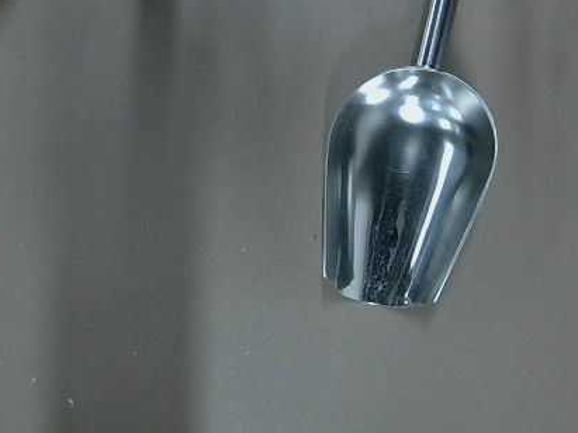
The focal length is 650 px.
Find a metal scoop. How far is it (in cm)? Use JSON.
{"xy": [412, 135], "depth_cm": 38.0}
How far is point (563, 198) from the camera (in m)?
0.414
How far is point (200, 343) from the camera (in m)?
0.407
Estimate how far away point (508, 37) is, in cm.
42.2
